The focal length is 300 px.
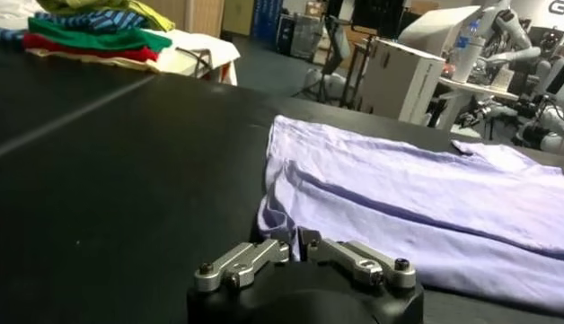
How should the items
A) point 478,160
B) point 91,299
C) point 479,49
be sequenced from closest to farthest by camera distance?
point 91,299 < point 478,160 < point 479,49

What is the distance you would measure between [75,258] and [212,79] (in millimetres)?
1009

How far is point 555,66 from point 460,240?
2.144m

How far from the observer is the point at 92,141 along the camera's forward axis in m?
0.320

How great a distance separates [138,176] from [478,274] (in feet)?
1.014

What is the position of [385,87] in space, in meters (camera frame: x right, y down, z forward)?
(0.534, -0.383, 1.514)

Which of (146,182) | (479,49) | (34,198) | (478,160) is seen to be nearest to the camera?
(34,198)

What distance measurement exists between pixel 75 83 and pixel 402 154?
0.511 meters

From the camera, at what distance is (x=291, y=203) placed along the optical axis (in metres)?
0.278

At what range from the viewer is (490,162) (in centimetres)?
48.5

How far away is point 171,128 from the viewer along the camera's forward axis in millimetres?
383

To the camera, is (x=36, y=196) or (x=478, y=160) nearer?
(x=36, y=196)

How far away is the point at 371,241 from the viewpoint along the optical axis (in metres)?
0.269

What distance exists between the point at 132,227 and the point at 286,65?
5.143 m

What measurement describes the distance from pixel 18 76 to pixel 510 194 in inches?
28.52

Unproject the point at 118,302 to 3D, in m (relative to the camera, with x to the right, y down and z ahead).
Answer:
(-0.096, 0.083, 0.171)

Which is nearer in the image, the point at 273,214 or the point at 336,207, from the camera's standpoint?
the point at 273,214

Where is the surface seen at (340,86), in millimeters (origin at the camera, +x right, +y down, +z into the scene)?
(731, -935, 3665)

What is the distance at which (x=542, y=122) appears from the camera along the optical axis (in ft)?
4.859

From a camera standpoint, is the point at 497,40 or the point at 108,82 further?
the point at 497,40

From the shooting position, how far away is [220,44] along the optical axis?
1.034 meters

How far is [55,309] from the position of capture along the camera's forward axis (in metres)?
0.161

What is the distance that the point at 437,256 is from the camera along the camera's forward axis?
9.84 inches
